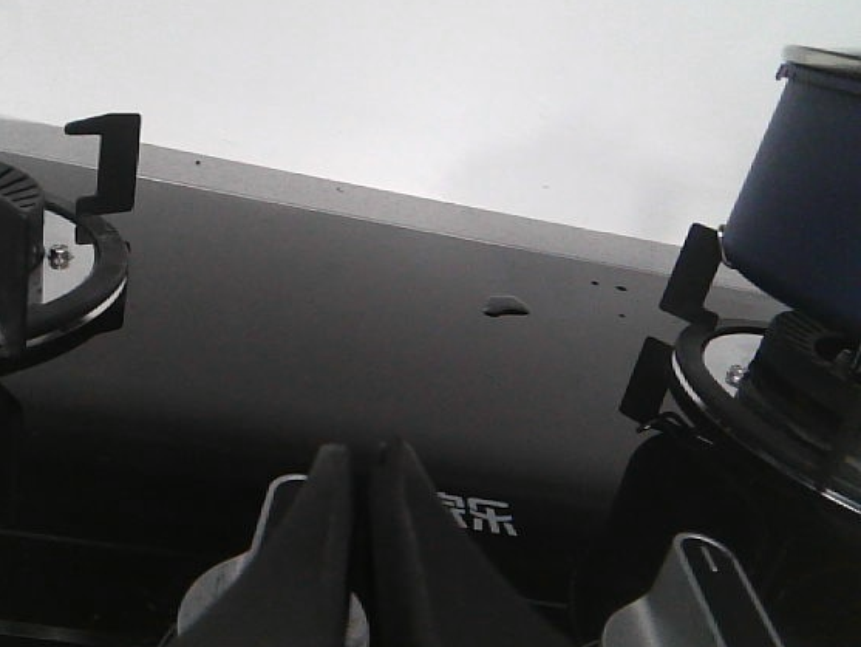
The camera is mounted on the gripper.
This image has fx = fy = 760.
In the camera image, which side of the knobs is the gripper on: left or right?
a: right
b: left
b
Horizontally, is the gripper on the left of the pot at (x=804, y=177)?
a: Yes
b: No
a
Which way, closer to the camera or farther from it, must the pot at (x=804, y=177) be carried to arrive at the knobs?
a: closer
b: farther
a
From the knobs, is the pot at (x=804, y=177) down or up in the frame?
a: up
b: down
a
